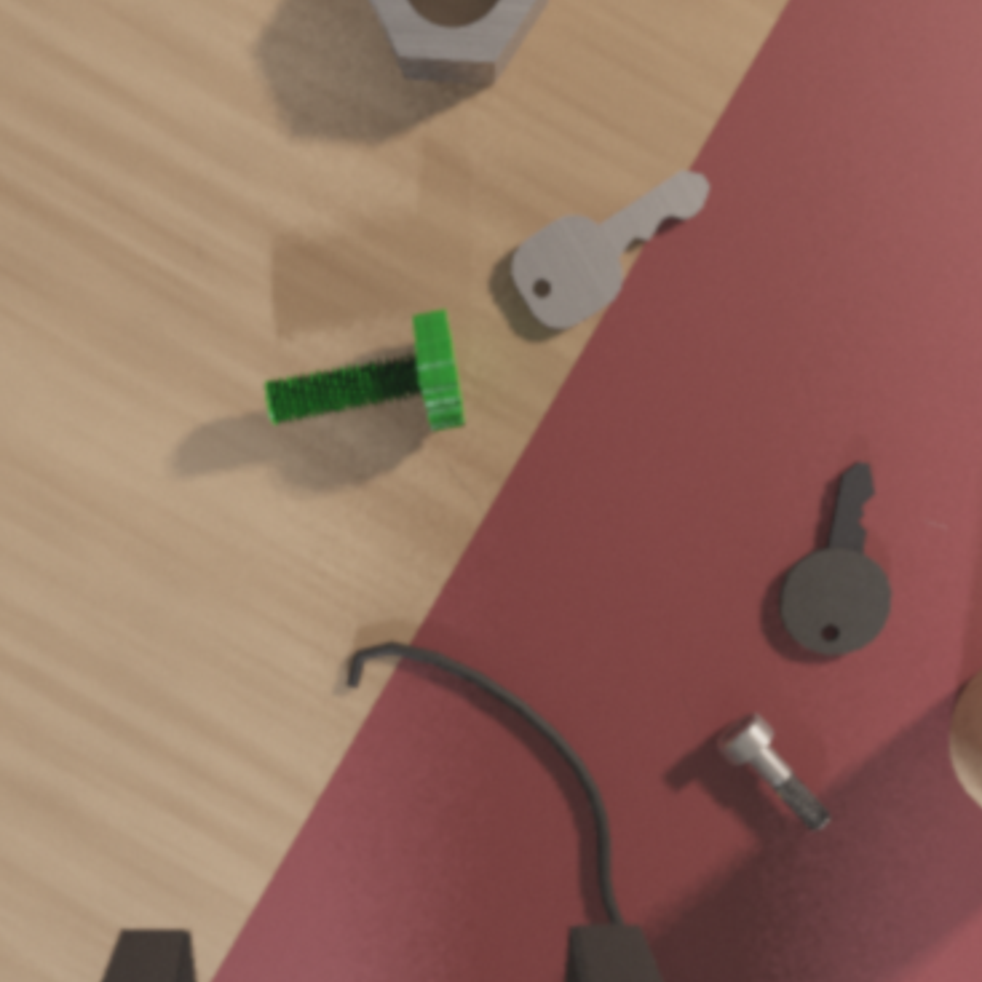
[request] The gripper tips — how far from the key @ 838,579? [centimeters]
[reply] 18.2 centimeters
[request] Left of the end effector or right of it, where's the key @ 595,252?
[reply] Right
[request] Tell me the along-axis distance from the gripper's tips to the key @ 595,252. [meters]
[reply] 0.176 meters
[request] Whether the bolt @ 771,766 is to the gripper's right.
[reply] Yes
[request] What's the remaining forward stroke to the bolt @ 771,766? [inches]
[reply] 5.1 inches
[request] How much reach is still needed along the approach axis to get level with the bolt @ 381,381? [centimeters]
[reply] 16.0 centimeters
